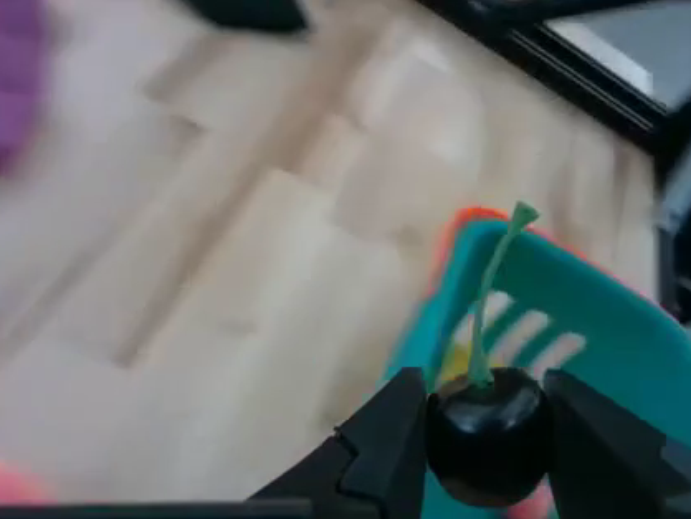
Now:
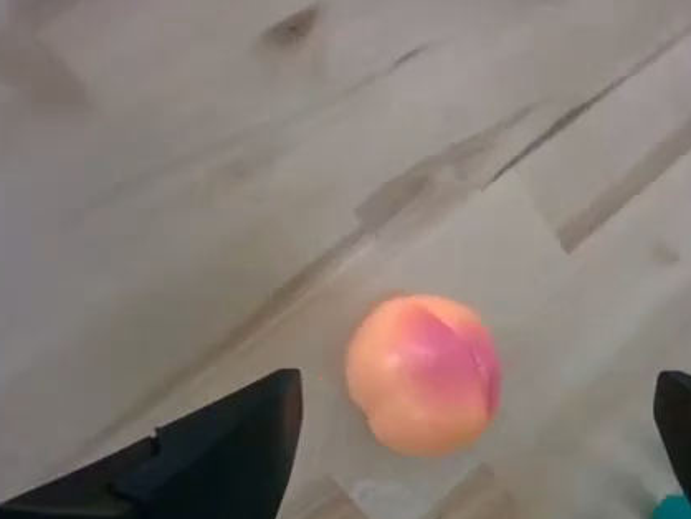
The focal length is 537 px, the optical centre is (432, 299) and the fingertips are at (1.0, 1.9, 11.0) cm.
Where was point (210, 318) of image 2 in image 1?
out of view
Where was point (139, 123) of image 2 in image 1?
out of view
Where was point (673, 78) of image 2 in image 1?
[171, 204]
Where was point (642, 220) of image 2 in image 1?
[197, 312]
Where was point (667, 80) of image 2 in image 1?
[165, 208]
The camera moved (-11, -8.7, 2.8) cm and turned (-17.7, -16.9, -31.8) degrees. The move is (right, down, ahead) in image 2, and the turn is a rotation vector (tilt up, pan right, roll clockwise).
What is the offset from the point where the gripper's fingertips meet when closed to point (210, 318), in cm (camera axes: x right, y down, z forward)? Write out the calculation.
Match in image 1: out of view, so can't triangulate
Estimated depth ≈ 20.3 cm
Right of the camera = (x - centre x) × depth / focal length = (210 - 432) × 20.3 / 537 = -8.4 cm
Down from the camera = (y - centre y) × depth / focal length = (318 - 299) × 20.3 / 537 = 0.7 cm
Offset = (right, down, depth) - fingertips = (-8.4, 0.7, 20.3) - (1.0, 1.9, 11.0) = (-9.4, -1.2, 9.3) cm
Between the fingers? no
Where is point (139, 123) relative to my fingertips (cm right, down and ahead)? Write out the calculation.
Match in image 1: out of view, so can't triangulate
Estimated depth ≈ 19.1 cm
Right of the camera = (x - centre x) × depth / focal length = (139 - 432) × 19.1 / 537 = -10.4 cm
Down from the camera = (y - centre y) × depth / focal length = (123 - 299) × 19.1 / 537 = -6.3 cm
Offset = (right, down, depth) - fingertips = (-10.4, -6.3, 19.1) - (1.0, 1.9, 11.0) = (-11.4, -8.2, 8.1) cm
Between the fingers? no
